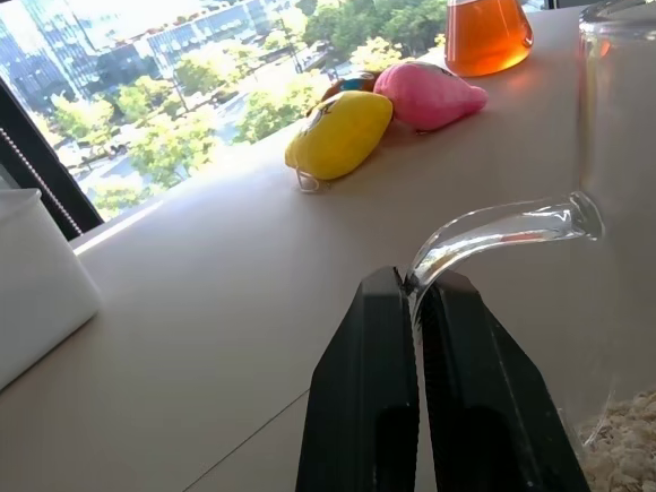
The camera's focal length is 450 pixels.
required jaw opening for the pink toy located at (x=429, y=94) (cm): 5.7
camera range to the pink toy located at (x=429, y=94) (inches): 15.1
